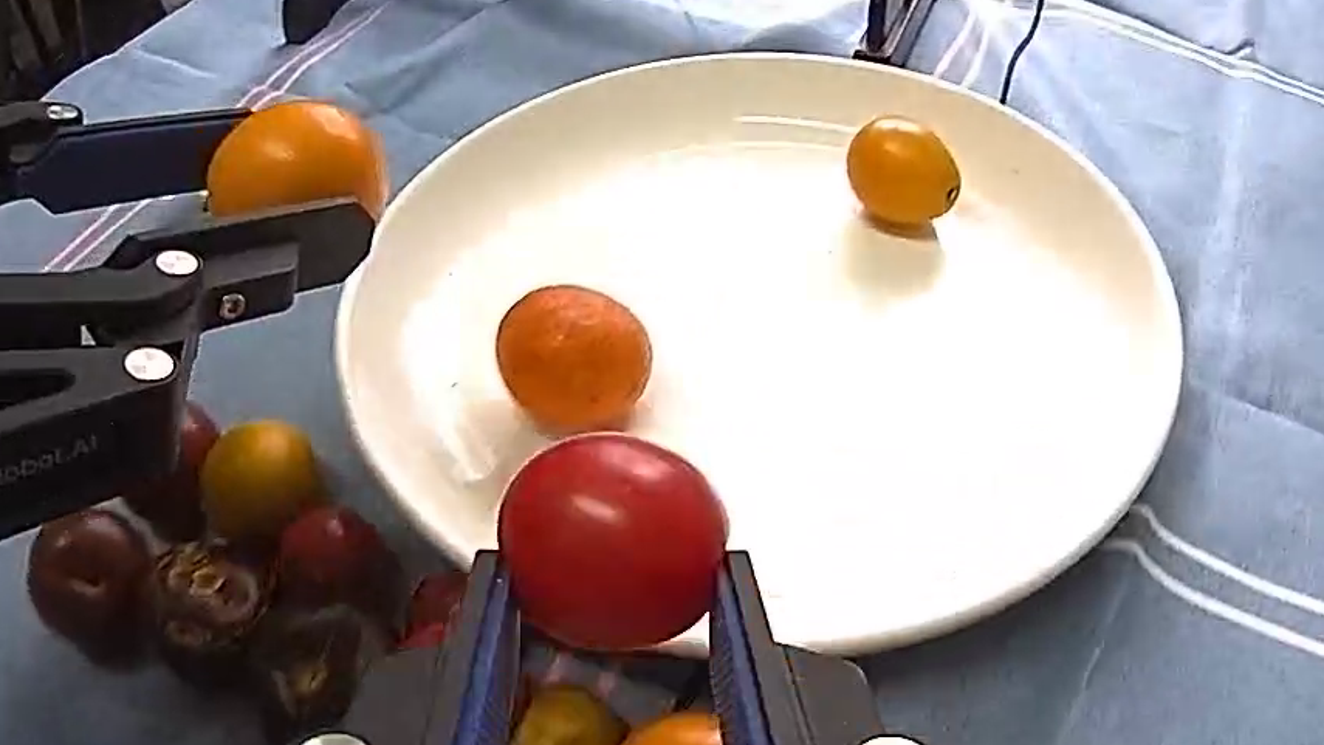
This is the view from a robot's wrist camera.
Query: Does moving the small yellow-orange kumquat at x=902, y=171 to the image centre require decreasing its x-coordinate?
Result: yes
Query: If the arm must stay on the far side of the small yellow-orange kumquat at x=902, y=171 from the dimpled mandarin at x=575, y=352, which side of the small yellow-orange kumquat at x=902, y=171 should it be on, right or left?
Result: right
